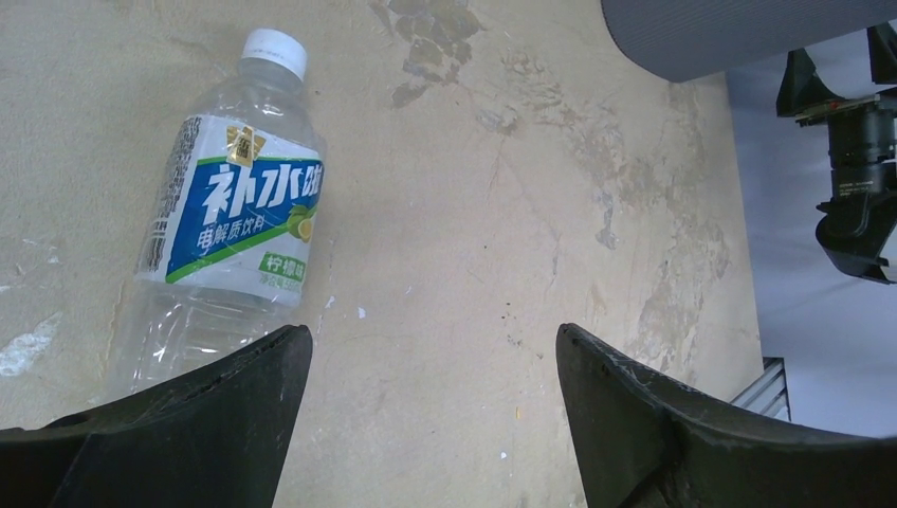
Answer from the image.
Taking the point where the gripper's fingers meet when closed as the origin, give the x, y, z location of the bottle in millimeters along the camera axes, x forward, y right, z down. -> (31, -85, -22)
